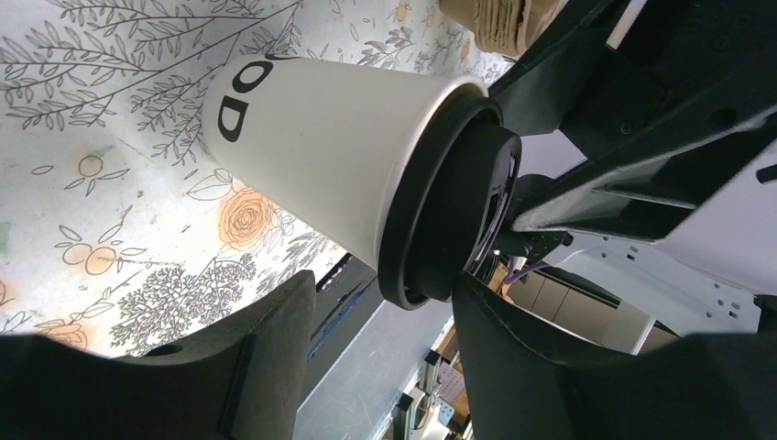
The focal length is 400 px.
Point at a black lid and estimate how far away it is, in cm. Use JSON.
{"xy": [452, 197], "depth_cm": 12.5}
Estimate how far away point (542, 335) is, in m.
0.083
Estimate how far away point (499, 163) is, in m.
0.130
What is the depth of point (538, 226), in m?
0.168
